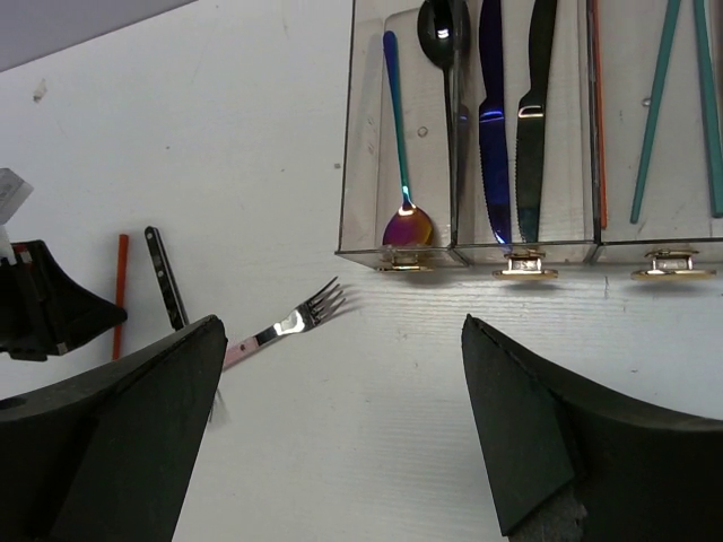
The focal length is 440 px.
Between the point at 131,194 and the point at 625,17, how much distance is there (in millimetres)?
479

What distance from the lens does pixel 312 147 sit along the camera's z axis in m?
0.396

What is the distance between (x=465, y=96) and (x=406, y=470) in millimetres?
287

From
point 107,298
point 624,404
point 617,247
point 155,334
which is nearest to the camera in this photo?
point 624,404

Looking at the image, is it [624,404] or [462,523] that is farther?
[462,523]

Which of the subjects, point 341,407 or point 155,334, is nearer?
point 341,407

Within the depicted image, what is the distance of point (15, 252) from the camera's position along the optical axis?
0.353m

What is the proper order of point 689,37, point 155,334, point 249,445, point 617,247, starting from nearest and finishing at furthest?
point 617,247
point 689,37
point 249,445
point 155,334

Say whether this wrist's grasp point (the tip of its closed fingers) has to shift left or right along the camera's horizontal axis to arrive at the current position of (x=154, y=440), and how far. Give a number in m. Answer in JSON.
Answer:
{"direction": "left", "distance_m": 0.040}

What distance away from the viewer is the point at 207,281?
422mm

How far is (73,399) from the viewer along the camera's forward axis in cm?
7.7

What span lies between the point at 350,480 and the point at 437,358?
0.384 feet

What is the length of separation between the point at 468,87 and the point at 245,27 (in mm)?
252

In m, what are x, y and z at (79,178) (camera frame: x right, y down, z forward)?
(-0.335, -0.117, 0.520)

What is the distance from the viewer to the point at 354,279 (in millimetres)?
362

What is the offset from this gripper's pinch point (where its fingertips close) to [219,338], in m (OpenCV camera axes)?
(-0.040, 0.003, -0.006)

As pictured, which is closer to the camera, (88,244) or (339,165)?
(339,165)

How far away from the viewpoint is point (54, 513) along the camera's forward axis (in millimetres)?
69

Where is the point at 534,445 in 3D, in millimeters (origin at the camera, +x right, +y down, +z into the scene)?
(35, 34, 88)

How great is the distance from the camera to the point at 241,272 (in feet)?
1.338

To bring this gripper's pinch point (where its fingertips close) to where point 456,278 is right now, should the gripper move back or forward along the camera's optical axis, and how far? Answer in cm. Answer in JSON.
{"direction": "forward", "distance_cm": 18.0}

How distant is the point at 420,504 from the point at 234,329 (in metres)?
0.214

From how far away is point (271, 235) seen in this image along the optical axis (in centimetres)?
40.0

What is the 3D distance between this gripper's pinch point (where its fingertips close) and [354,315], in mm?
209

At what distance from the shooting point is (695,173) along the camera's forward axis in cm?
27.8

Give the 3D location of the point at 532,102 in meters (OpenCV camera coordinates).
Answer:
(0.124, -0.128, 0.319)

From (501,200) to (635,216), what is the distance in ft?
0.284
